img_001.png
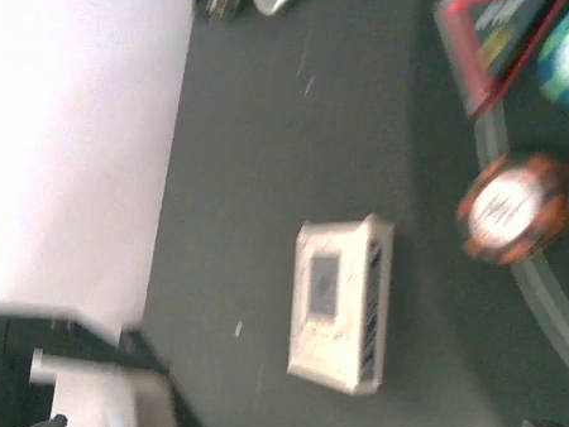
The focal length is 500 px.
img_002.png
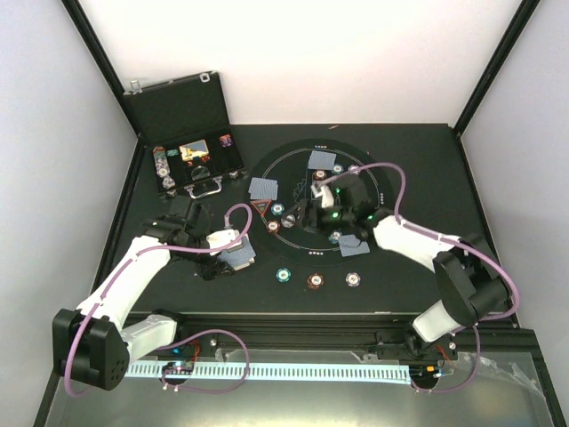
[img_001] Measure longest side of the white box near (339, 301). It measures roughly 9 cm.
